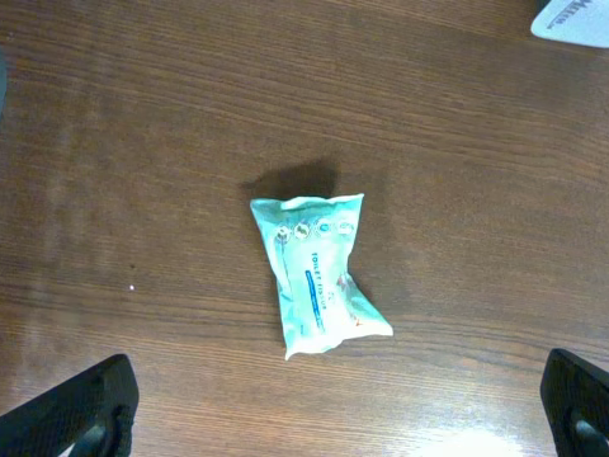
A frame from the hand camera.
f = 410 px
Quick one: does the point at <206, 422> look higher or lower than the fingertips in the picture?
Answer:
lower
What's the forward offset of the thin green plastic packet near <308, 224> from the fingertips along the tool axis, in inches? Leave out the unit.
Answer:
7.6
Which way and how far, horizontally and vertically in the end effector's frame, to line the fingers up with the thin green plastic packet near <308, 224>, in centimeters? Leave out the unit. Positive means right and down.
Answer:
[-2.3, 5.3]
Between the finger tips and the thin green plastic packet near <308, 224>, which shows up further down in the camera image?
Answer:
the finger tips
